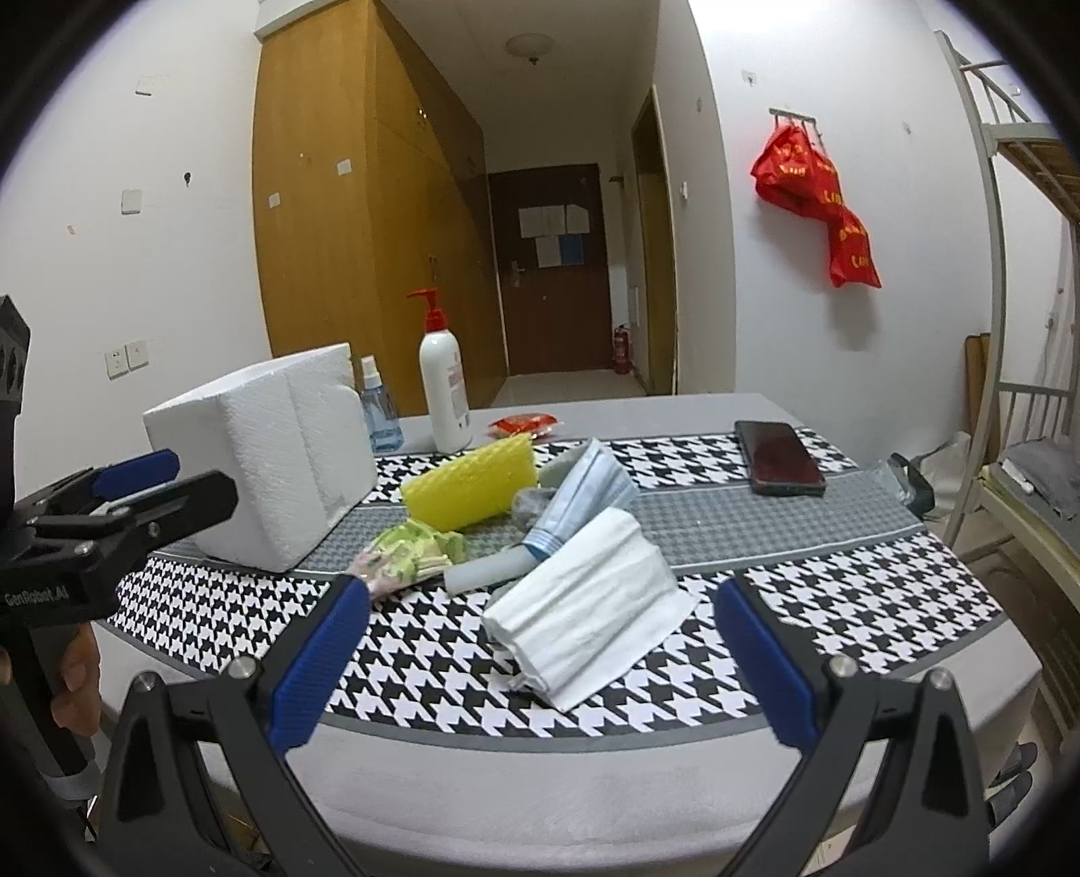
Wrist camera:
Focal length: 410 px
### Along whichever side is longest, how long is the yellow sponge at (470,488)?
~10.8 cm

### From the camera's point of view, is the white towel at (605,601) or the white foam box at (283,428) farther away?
the white foam box

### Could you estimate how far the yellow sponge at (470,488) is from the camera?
~31.5 cm

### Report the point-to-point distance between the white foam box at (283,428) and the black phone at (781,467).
~45.3 cm

